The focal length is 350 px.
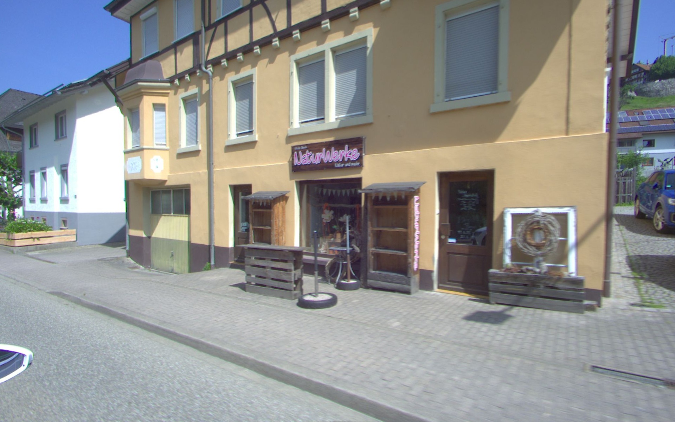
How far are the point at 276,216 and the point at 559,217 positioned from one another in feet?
18.2

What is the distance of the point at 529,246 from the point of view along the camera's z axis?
513cm

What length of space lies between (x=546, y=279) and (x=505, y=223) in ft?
3.34

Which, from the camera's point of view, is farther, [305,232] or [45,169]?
[45,169]

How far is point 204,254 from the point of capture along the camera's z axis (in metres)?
10.5

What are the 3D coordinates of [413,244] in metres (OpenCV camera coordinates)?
(1.32, 0.46, 6.01)

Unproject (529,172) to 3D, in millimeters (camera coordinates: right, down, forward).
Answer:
(2948, -664, 5313)

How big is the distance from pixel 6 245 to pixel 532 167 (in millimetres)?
21882

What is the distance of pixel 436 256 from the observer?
247 inches

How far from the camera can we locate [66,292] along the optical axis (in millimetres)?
7058

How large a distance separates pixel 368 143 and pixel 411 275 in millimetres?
2666

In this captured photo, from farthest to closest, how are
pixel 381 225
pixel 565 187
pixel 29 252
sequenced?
pixel 29 252, pixel 381 225, pixel 565 187

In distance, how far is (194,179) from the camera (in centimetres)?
1070

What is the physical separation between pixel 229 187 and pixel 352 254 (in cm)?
467

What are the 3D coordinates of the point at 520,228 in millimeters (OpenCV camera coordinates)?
(2763, 159, 5220)

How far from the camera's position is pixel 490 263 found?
5.88m

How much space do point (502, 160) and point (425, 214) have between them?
1550 mm

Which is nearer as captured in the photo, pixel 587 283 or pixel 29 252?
pixel 587 283

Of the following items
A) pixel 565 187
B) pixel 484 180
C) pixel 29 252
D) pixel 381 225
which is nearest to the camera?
pixel 565 187

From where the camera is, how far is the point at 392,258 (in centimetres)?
660

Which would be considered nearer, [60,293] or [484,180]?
[484,180]

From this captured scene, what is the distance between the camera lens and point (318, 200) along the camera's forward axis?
30.0 ft

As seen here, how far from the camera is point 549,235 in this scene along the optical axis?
16.4 ft
